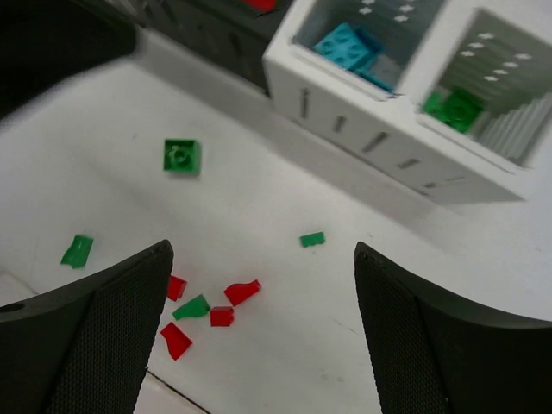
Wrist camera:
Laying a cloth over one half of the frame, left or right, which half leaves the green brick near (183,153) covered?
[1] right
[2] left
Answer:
2
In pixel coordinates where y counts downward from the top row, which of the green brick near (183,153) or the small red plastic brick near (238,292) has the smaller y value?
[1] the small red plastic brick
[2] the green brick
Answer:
2
